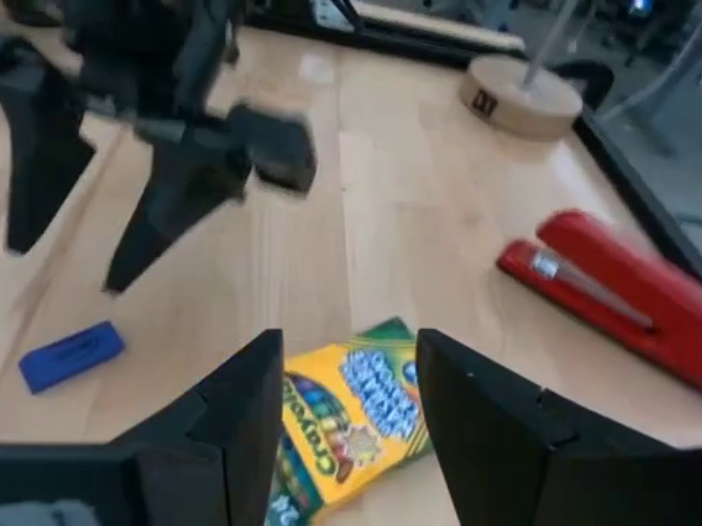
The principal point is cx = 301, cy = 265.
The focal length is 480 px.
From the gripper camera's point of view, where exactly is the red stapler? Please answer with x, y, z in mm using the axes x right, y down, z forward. (213, 13, 326)
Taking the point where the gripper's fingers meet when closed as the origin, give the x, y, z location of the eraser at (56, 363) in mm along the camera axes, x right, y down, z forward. (-140, 33, 137)
